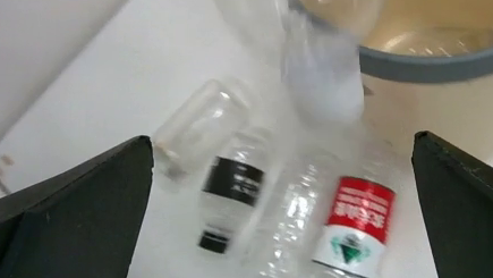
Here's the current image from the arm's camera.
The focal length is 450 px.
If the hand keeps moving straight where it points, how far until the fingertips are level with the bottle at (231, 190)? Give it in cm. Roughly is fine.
15 cm

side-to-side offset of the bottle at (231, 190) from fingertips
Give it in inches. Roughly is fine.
left: 3 in

